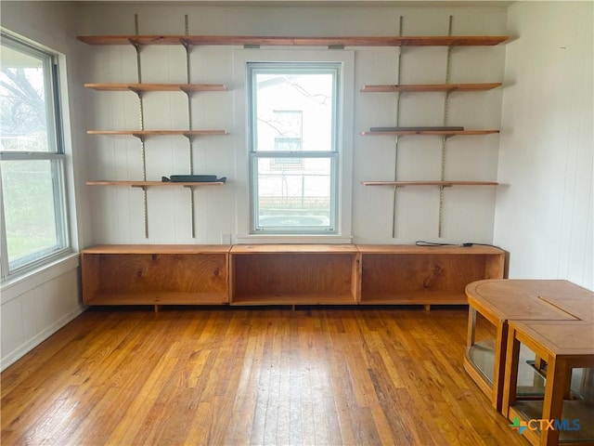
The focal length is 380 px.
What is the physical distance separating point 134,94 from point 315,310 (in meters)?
2.60

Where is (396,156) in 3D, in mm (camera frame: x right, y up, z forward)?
(944, 628, 3637)

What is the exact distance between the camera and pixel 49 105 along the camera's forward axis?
10.5ft

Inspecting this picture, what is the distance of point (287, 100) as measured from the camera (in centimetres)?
363

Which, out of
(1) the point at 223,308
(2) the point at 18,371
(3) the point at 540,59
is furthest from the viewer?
(1) the point at 223,308

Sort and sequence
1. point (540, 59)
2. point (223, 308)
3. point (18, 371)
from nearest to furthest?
point (18, 371) < point (540, 59) < point (223, 308)

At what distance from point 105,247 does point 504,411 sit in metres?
3.33

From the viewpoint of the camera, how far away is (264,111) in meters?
3.64

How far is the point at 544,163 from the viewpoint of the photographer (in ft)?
9.68

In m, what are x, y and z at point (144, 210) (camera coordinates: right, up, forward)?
(-1.46, 0.12, 3.67)

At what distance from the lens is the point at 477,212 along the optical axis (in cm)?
370

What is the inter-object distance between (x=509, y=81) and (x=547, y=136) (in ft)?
2.64

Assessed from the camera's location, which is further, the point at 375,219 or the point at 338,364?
the point at 375,219

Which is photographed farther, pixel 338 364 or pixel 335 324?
pixel 335 324

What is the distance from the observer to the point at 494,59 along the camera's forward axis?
3520mm

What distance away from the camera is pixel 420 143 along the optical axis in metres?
3.62

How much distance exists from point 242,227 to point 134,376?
1.65m

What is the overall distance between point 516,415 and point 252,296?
7.47 feet

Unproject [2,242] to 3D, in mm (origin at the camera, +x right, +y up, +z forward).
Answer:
(-1979, -134, 2580)

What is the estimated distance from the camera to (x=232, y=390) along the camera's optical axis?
228 centimetres

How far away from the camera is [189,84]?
3.44 meters

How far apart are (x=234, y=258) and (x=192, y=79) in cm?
169

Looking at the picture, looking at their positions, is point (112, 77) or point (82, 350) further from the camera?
point (112, 77)
